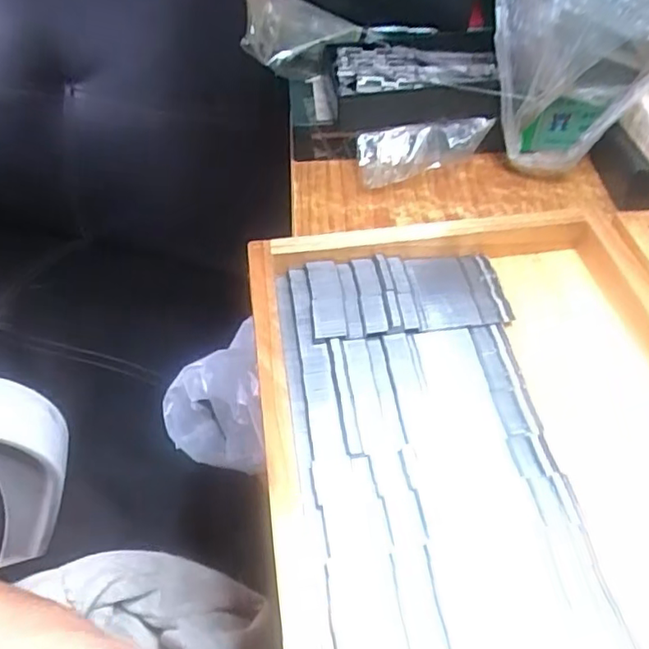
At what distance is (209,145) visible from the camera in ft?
2.714

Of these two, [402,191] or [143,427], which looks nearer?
[402,191]

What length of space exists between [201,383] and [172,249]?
0.329m

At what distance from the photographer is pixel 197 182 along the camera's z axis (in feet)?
2.852

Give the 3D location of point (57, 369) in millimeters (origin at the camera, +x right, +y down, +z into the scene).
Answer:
(-334, 56, 755)

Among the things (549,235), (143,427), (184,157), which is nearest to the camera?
(549,235)

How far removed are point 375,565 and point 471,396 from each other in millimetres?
91

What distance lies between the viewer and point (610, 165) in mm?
395

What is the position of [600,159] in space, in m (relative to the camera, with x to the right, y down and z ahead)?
(0.185, -0.110, 0.403)

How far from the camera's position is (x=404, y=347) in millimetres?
297

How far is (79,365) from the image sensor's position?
2.458 ft

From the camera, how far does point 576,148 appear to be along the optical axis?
0.377 meters

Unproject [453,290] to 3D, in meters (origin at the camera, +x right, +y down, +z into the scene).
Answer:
(0.069, -0.018, 0.322)

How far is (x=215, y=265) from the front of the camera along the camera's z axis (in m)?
0.867

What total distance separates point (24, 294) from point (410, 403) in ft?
2.407

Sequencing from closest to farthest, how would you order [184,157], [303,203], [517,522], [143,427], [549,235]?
[517,522] < [549,235] < [303,203] < [143,427] < [184,157]

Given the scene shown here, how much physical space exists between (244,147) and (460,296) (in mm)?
560

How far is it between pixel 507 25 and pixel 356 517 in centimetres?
29.5

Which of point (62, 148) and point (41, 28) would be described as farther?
point (62, 148)

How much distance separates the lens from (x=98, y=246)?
0.901 metres

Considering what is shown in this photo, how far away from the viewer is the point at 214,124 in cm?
80.3

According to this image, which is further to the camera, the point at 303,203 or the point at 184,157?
the point at 184,157

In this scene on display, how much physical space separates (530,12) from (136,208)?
0.715 metres
